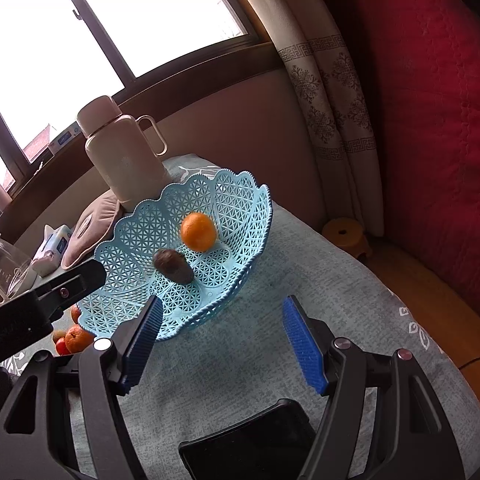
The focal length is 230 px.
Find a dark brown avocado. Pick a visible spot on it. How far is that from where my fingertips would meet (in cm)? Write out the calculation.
Where the fingertips would meet: pixel (222, 305), depth ≈ 12.9 cm
Dark brown avocado: pixel (172, 270), depth ≈ 20.0 cm
Ahead = object depth − fingertip depth = 20.0 − 12.9 = 7.1 cm
Right of the fingertips ≈ -4.4 cm
Down from the fingertips ≈ -1.1 cm
Straight-line distance = √(ahead² + right² + down²) = √(7.1² + (-4.4)² + (-1.1)²) = 8.4 cm
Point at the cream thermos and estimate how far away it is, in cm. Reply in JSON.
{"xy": [123, 158], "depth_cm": 38.3}
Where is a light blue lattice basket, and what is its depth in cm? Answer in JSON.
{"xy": [134, 240], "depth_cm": 28.3}
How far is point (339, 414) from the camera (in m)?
0.042
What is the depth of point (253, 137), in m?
0.749
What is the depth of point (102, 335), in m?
0.158
